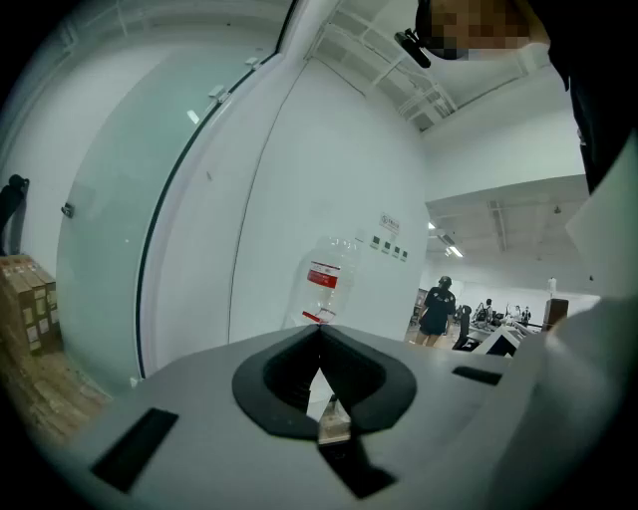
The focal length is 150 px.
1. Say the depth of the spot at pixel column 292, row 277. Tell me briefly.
Depth: 837 mm.
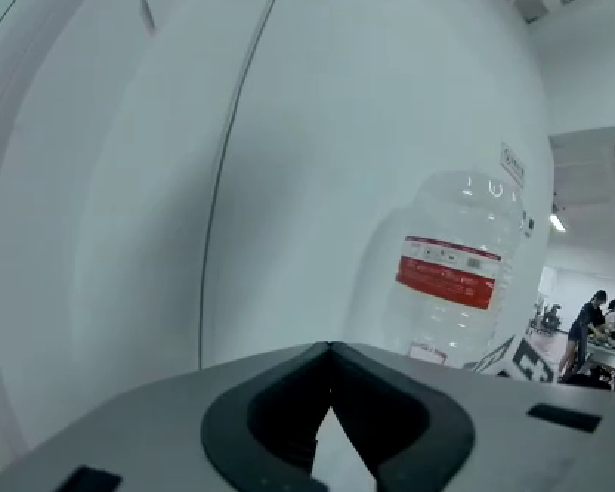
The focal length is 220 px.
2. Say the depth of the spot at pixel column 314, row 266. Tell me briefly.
Depth: 485 mm.
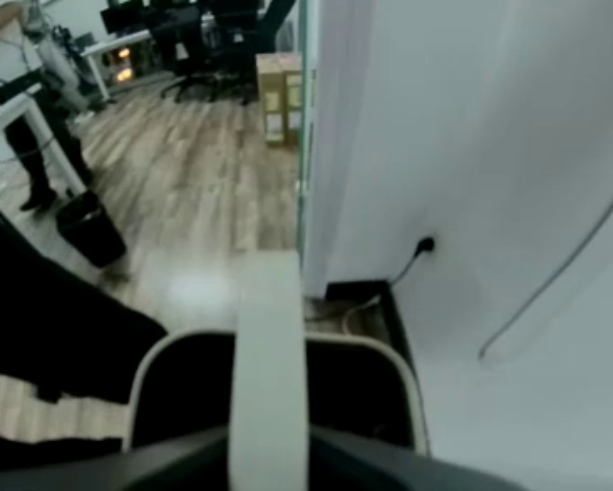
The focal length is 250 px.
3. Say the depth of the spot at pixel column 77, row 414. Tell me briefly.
Depth: 490 mm.
